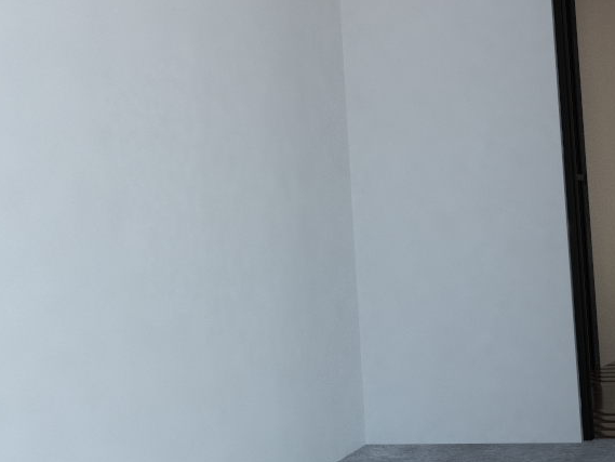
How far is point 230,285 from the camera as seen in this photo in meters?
2.63

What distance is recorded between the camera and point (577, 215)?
310 centimetres

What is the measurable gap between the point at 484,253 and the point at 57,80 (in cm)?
162

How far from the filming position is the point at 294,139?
119 inches

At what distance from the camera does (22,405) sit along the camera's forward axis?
1931 mm

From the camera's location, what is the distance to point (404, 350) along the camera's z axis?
10.9 ft

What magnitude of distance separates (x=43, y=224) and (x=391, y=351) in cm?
162

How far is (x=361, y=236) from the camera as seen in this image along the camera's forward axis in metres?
3.39

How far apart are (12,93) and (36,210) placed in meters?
0.23

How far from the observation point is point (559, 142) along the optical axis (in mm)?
3081

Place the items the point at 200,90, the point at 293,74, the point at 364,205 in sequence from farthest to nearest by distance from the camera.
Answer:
the point at 364,205, the point at 293,74, the point at 200,90

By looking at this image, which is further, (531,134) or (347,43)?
(347,43)

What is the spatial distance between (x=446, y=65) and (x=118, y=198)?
1.44m

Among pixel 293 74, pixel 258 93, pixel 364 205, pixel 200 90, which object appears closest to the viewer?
pixel 200 90

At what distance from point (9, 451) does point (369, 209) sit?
1729 mm

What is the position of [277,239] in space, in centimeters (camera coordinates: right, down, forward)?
(-9, 2, 289)

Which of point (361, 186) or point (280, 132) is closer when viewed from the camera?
point (280, 132)

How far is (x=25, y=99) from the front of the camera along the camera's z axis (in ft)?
6.50

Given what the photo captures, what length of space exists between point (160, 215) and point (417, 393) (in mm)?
1332

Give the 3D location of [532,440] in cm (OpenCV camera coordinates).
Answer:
(74, 71, 313)

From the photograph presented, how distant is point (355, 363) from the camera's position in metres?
3.35

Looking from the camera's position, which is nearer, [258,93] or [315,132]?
[258,93]

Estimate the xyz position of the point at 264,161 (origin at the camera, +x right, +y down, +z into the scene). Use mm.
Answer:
(-122, -202, 2840)
